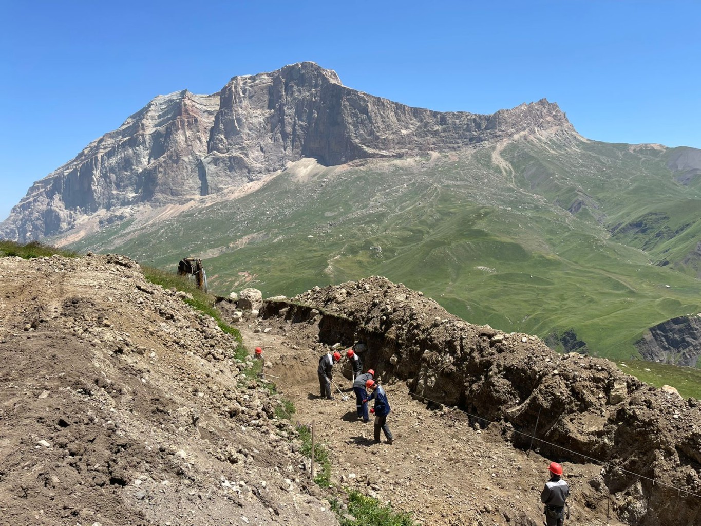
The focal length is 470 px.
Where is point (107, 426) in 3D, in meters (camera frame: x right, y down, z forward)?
(-4.45, 2.99, 8.58)

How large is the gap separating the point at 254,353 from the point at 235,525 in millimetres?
13878

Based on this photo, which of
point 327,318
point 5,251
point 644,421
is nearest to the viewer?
point 644,421

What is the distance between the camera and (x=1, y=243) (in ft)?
74.2

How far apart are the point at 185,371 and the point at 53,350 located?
4440 millimetres

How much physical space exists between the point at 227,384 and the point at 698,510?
42.4 ft

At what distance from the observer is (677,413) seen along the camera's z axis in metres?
12.6

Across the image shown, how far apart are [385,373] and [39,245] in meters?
18.9

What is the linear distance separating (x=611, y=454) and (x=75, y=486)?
43.4 feet

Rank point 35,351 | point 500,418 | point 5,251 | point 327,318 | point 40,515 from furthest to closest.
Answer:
point 327,318 > point 5,251 > point 500,418 > point 35,351 > point 40,515

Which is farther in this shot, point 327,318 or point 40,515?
point 327,318

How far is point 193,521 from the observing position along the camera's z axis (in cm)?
776

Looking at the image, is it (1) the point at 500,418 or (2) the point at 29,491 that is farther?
(1) the point at 500,418

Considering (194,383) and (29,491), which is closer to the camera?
(29,491)

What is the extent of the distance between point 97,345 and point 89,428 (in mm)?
3809

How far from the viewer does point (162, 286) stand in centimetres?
2244

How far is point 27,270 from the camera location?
656 inches

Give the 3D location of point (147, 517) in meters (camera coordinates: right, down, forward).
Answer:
(-3.17, 3.96, 7.32)

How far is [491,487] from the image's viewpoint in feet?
42.8

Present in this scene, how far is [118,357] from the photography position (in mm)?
11719

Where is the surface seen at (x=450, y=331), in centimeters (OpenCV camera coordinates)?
(413, 282, 1941)

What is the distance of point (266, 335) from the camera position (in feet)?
89.3

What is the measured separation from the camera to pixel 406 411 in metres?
17.9
